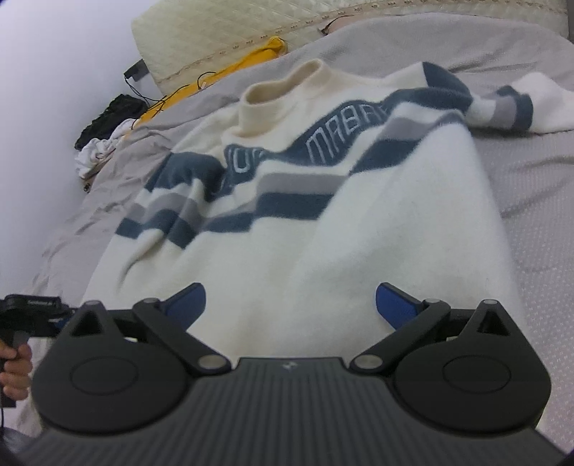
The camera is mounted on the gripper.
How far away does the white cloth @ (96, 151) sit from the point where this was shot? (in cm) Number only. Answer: 88.8
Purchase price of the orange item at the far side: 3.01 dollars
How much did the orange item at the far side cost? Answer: 3.01 dollars
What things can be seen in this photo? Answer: blanket, bed, grey sheet, headboard, orange item, white cloth, black bundle, hand, black grippers
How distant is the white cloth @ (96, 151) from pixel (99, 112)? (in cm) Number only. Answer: 40.8
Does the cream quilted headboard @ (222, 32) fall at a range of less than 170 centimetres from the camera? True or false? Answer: true
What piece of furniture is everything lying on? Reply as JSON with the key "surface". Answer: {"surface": "bed"}
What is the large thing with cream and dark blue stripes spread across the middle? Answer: A striped blanket
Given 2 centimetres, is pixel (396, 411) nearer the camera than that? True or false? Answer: false
